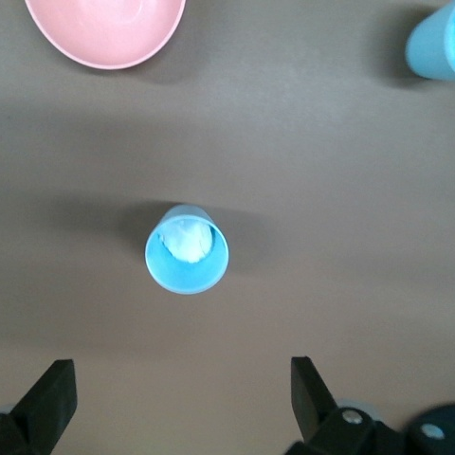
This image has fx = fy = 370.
Lining up the fingers on the pink bowl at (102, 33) means moving them 8.5 cm to the left and 21.8 cm up.
The Euclidean distance from the gripper fingertips to the sky blue cup at (180, 277) is 21.0 cm.
Measured along the approach axis, the fingertips are short of the pink bowl by 19.9 cm.
